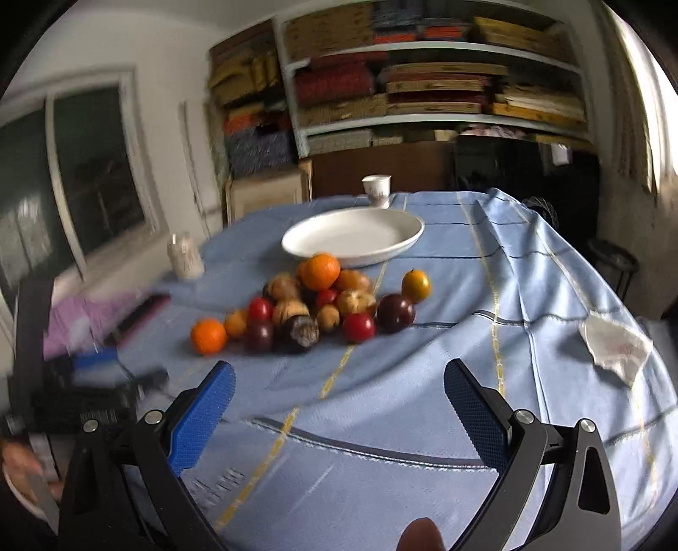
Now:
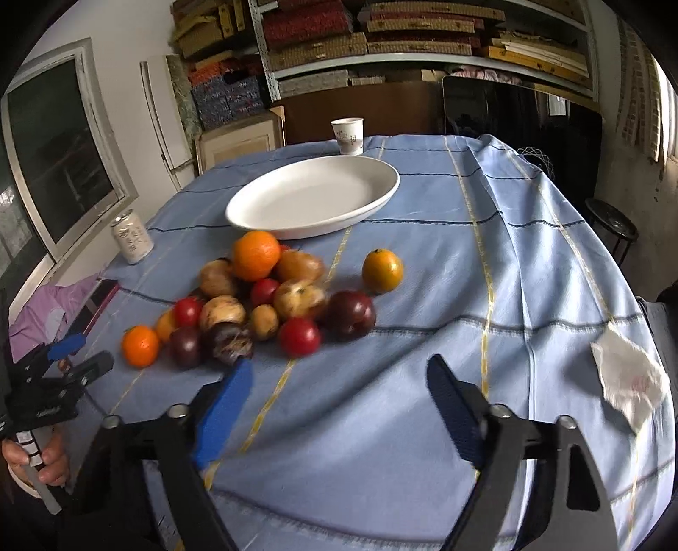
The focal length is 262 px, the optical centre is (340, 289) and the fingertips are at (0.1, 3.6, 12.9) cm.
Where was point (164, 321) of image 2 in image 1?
[235, 317]
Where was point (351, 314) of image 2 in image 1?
[398, 308]
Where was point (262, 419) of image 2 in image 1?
[332, 382]
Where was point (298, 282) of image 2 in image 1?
[356, 291]
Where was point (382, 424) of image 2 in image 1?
[424, 381]
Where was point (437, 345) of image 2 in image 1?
[460, 330]
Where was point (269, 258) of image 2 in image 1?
[333, 273]
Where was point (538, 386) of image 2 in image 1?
[538, 357]
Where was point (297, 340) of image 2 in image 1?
[358, 328]
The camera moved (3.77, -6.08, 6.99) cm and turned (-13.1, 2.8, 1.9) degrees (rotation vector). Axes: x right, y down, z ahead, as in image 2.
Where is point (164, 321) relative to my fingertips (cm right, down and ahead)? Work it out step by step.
Match in image 1: (235, 317)
Lens distortion: too large to triangulate
Depth by eye ≈ 21.8 cm
Right of the camera ≈ -17.8 cm
Down from the camera ≈ 3.3 cm
From the fingertips = (right, down, depth) - fingertips = (-17.8, 3.3, 21.8) - (0.1, 3.6, 12.9) = (-17.9, -0.3, 8.9) cm
Would closing now pinch that exact spot? no
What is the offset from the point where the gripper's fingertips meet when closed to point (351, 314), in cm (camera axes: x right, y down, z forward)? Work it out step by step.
Match in image 1: (398, 308)
Lens distortion: small
With the camera's turn undone = (398, 308) rotated by (13.1, -2.8, -1.9) degrees = (385, 246)
Shift in y = 246 - 314 = -68 px
Pixels from centre = 246 - 289 = -43 px
Depth = (focal length * move down - pixels from centre * move ahead) / shift = (262 * (-6.08) - (-43) * 6.99) / (-68) = (-1592.96 - (-300.57)) / (-68) = -1292.39 / (-68) = 19.0 cm
Right of the camera = (x - centre x) * depth / focal length = (351 - 340) * 19.0 / 262 = 0.8 cm
Down from the camera = (y - centre y) * depth / focal length = (314 - 289) * 19.0 / 262 = 1.8 cm
From the fingertips = (right, down, depth) - fingertips = (0.8, 1.8, 19.0) - (0.1, 3.6, 12.9) = (0.7, -1.8, 6.1) cm
Would closing now pinch that exact spot? no
